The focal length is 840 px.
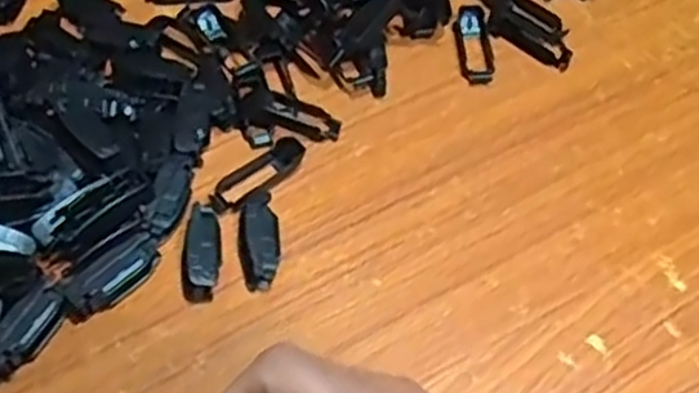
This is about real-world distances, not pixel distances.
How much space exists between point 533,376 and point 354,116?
0.179m

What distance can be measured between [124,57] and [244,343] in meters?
0.192

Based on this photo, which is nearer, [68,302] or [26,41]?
[68,302]

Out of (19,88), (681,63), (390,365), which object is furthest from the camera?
(681,63)

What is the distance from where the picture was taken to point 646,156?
468 millimetres

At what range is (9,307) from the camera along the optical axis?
1.283ft

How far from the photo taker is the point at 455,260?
0.428m

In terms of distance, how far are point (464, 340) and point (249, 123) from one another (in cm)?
16.9

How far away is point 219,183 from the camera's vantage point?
0.449 meters

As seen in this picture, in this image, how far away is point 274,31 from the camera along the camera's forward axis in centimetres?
50.1

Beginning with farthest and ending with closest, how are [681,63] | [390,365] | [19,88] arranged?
[681,63] > [19,88] > [390,365]

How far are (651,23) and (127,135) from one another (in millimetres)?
327

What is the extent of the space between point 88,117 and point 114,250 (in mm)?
77

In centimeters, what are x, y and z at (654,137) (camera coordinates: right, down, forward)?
(17.2, -3.3, 47.3)

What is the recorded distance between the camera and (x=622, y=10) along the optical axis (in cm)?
53.2

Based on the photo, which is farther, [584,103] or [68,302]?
[584,103]

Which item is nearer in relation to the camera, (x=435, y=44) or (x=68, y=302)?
(x=68, y=302)

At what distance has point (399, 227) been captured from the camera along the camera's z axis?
0.439 m

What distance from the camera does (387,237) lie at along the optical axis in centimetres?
43.5

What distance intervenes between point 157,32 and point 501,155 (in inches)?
8.42

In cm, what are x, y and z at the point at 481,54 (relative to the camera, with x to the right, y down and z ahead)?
(7.9, -8.5, 50.0)

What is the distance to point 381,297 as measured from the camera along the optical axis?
0.415 meters

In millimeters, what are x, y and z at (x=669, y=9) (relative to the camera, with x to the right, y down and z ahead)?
(205, -119, 536)
